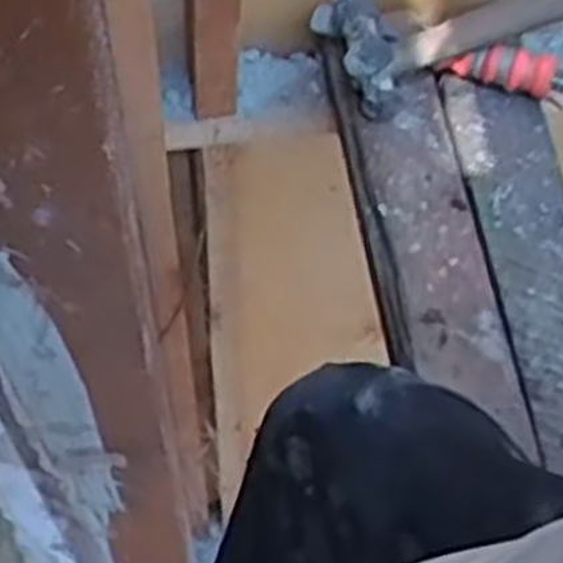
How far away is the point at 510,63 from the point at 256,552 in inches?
15.87

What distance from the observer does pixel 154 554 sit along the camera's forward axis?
144.3cm

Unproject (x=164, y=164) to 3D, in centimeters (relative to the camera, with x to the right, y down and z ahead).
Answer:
(-9.8, -9.8, 89.0)

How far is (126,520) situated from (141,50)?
70.9cm

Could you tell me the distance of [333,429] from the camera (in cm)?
59.6

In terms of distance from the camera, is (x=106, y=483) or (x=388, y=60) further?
(x=106, y=483)

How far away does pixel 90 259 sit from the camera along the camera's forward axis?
784 millimetres

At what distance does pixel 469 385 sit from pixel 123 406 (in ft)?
1.391

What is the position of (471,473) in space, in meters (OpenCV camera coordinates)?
(0.100, 0.102, 0.570)

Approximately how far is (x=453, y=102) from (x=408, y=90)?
4.1 cm

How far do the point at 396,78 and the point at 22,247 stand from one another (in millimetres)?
296

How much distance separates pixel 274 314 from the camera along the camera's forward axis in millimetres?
1242

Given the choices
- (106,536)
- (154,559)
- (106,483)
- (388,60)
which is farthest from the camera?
(154,559)

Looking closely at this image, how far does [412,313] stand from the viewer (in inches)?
28.18

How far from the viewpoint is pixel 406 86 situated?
2.551ft

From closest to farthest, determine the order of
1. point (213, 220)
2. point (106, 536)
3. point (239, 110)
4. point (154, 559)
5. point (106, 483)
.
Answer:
1. point (239, 110)
2. point (213, 220)
3. point (106, 483)
4. point (106, 536)
5. point (154, 559)

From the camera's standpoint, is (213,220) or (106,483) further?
(106,483)

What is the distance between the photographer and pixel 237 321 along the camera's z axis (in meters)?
1.228

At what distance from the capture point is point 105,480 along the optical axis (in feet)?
3.859

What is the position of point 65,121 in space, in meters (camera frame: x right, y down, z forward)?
(-0.131, -0.097, 0.643)

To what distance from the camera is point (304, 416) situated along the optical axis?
61.0cm

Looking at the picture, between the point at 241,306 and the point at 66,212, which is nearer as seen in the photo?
the point at 66,212
